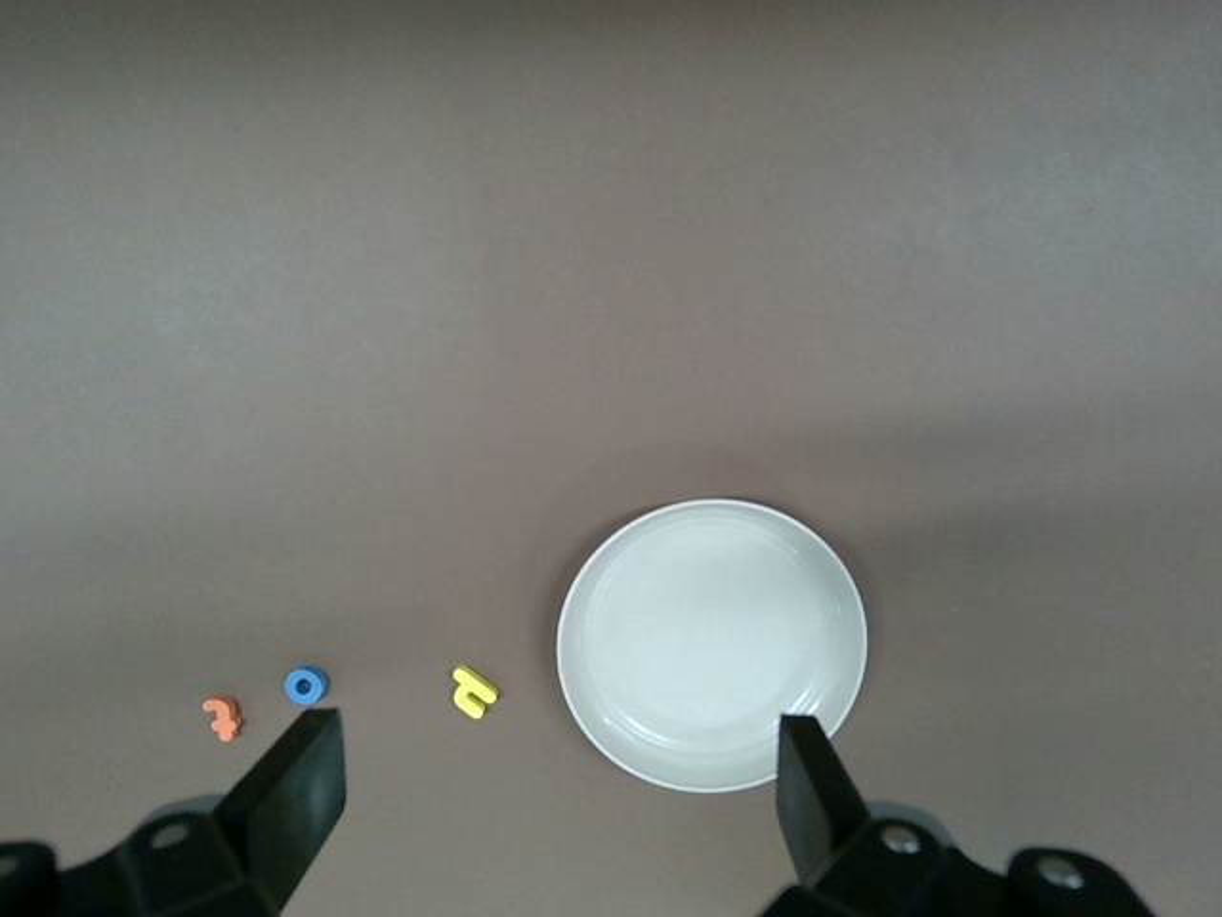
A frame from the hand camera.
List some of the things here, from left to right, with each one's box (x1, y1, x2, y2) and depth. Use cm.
blue plastic ring: [284, 667, 328, 705], 49.5 cm
white plate: [558, 499, 867, 793], 49.0 cm

